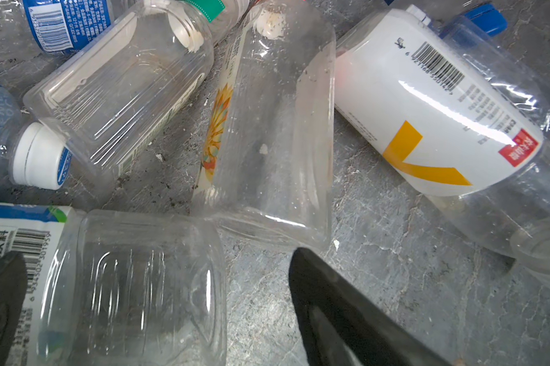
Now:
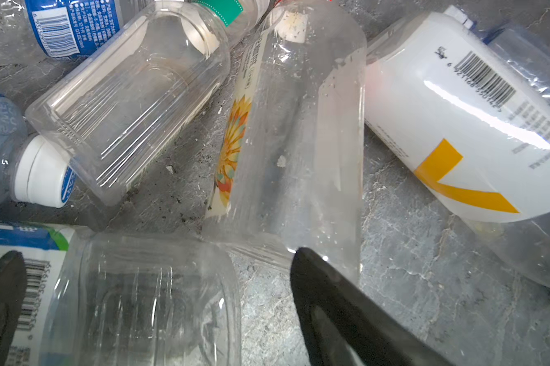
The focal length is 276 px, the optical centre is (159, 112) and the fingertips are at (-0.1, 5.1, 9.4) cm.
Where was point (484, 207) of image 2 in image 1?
[442, 182]
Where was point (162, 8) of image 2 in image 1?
[151, 4]
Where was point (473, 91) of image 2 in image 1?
[428, 76]
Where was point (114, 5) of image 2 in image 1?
[106, 2]
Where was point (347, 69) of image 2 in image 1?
[318, 60]
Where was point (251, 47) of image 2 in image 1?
[233, 42]
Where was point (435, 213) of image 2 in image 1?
[404, 193]
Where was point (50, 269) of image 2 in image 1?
[50, 238]
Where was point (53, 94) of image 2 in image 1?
[49, 82]
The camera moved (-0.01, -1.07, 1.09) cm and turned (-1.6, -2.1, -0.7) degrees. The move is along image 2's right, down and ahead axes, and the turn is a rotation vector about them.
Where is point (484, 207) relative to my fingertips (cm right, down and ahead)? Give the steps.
In image 1: (442, 182)
Lens distortion: small
With the camera's turn undone = (442, 182) rotated by (1.6, 2.1, 0.7) degrees = (461, 180)
Parallax in y = 180 - 207 = -27 px
Pixels from centre = 180 - 112 = 68 px
Depth = (focal length * move down - pixels from centre * move ahead) / parallax = (276 * (-1.07) - 68 * 1.09) / (-27) = (-295.32 - 74.12) / (-27) = -369.44 / (-27) = 13.7 cm
Right of the camera: about 16.2 cm
Down from the camera: about 4.5 cm
From the fingertips = (right, down, depth) - fingertips = (16.2, 4.5, 13.7) - (-0.1, 5.1, 9.4) = (16.3, -0.6, 4.3) cm
Between the fingers? no
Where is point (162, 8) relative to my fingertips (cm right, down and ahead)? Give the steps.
In image 1: (151, 4)
Lens distortion: small, but non-square pixels can throw off triangulation
Estimated depth: about 16.0 cm
Right of the camera: about 0.2 cm
Down from the camera: about -5.6 cm
From the fingertips = (right, down, depth) - fingertips = (0.2, -5.6, 16.0) - (-0.1, 5.1, 9.4) = (0.3, -10.7, 6.6) cm
Between the fingers? no
